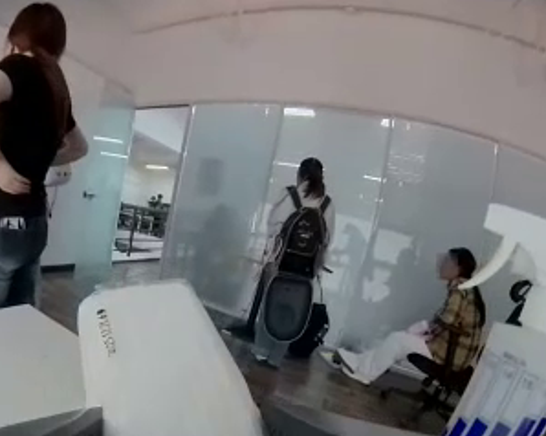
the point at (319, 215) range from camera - 1.92 m
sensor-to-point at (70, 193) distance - 2.50 m
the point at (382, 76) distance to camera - 2.78 m
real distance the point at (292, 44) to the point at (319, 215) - 2.12 m
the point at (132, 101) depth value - 3.32 m
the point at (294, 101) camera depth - 2.95 m
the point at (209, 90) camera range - 3.14 m
